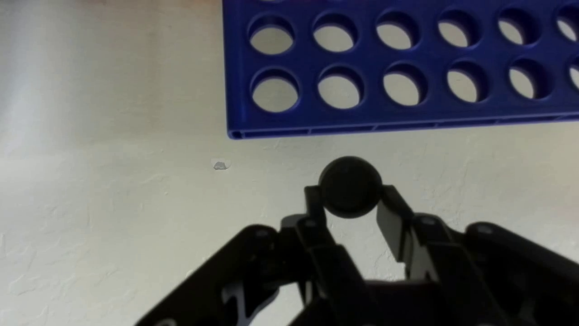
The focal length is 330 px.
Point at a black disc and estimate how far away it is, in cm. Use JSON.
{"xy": [350, 187], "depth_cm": 15.6}
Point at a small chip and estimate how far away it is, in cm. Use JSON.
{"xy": [220, 165], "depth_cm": 34.8}
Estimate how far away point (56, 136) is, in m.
0.331
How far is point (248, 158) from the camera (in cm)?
35.3
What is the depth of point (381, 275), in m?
0.347
